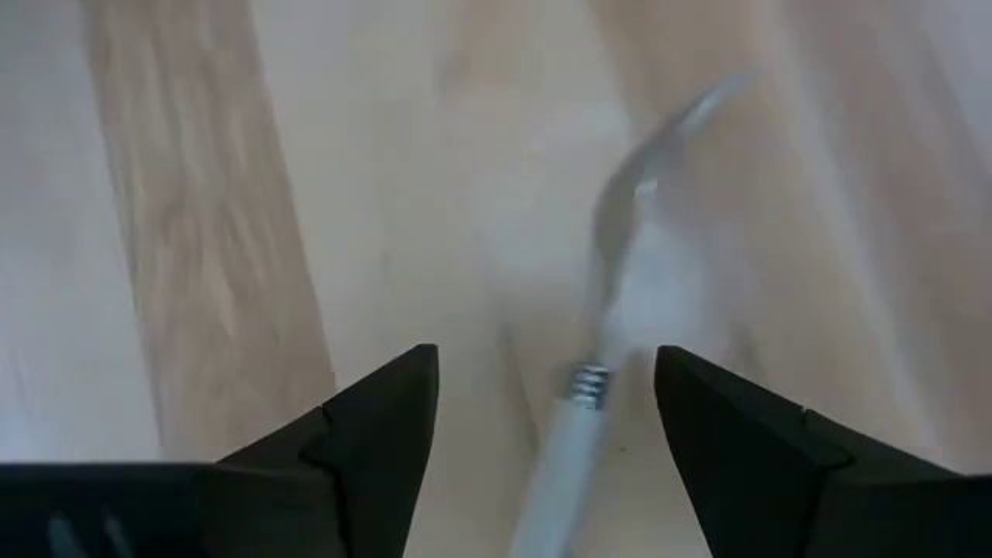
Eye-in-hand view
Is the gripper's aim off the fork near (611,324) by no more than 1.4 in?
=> Yes
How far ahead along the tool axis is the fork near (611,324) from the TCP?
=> Roughly 16 mm.
